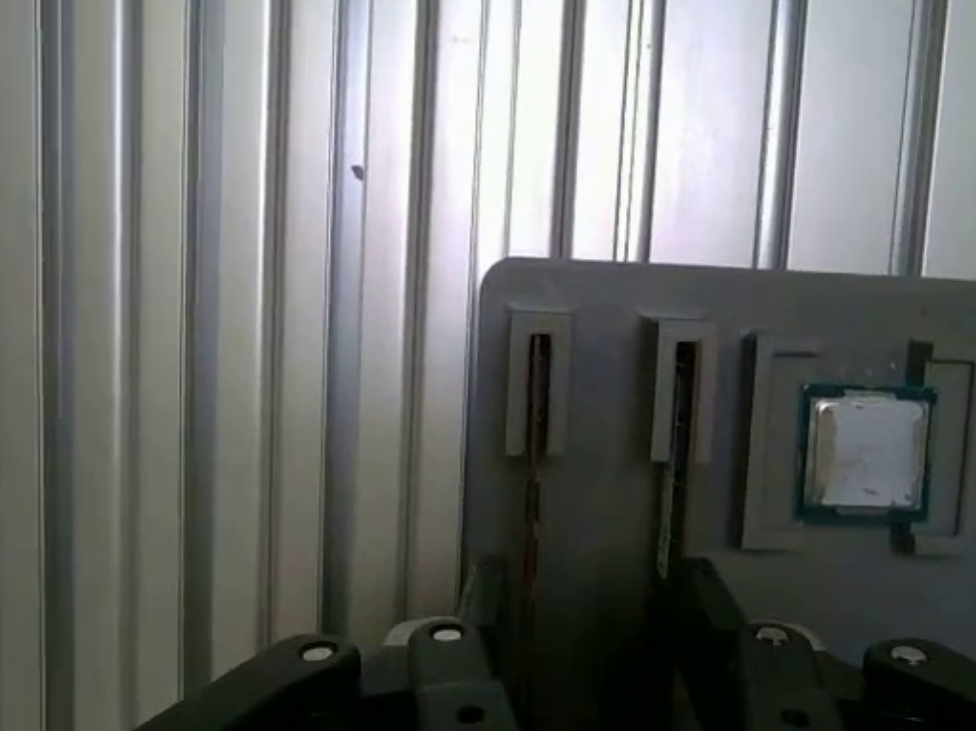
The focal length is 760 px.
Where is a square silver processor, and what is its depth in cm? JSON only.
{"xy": [866, 451], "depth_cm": 19.8}
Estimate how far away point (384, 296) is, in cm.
21.0
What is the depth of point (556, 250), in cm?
21.0
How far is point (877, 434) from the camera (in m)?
0.197
